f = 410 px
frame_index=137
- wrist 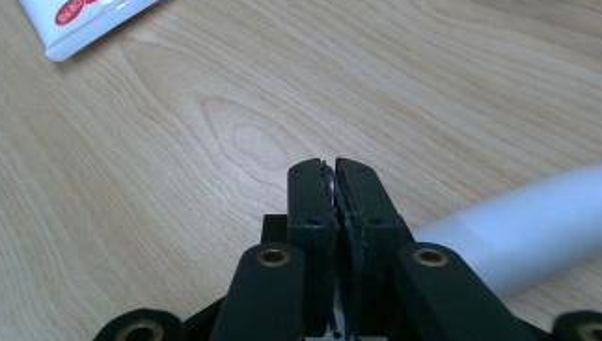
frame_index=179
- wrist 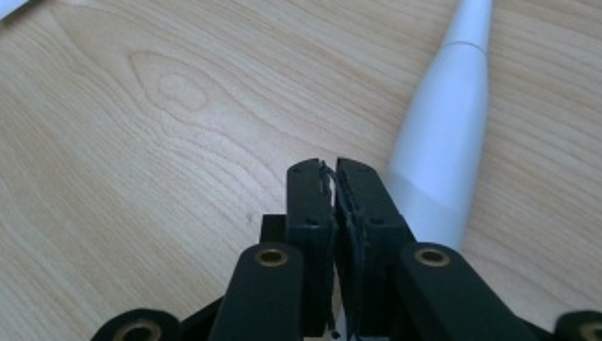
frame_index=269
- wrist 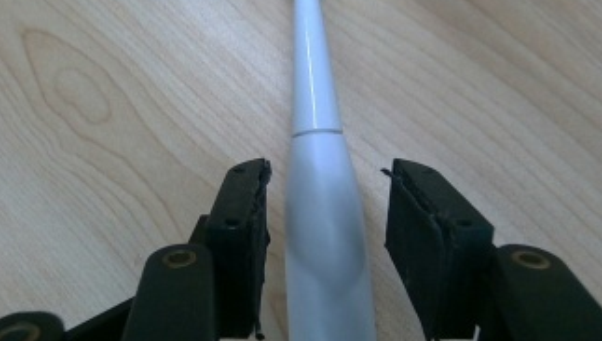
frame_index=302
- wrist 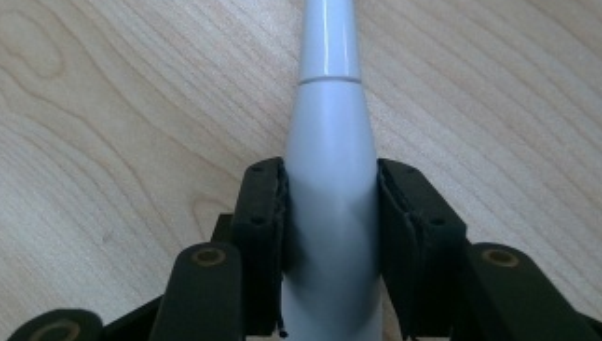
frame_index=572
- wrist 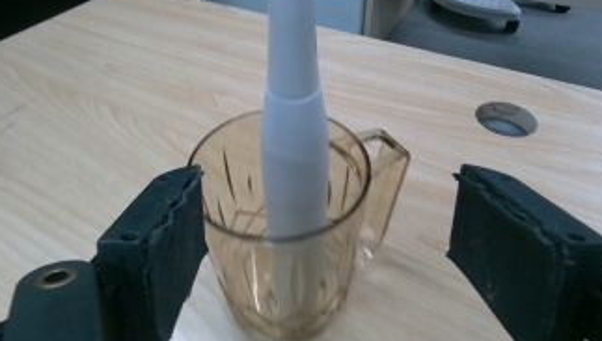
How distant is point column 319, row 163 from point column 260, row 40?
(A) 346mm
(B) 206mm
(A) 346mm
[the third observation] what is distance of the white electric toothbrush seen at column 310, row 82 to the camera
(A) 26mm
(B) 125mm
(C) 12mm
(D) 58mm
(B) 125mm
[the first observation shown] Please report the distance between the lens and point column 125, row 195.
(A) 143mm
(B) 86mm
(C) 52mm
(A) 143mm
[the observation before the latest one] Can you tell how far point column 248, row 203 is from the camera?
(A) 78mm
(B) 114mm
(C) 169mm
(A) 78mm
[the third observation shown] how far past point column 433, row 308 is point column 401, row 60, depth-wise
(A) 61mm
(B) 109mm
(A) 61mm
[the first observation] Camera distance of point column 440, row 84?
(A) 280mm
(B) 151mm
(B) 151mm
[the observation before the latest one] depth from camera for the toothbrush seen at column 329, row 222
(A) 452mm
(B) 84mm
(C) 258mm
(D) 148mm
(B) 84mm
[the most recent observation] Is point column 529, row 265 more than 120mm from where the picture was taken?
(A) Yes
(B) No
(B) No
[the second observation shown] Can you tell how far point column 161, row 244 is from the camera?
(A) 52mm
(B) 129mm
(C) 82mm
(B) 129mm
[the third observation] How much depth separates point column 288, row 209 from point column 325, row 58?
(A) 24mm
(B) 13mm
(A) 24mm
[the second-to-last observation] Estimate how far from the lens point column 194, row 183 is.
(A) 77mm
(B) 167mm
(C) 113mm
(C) 113mm
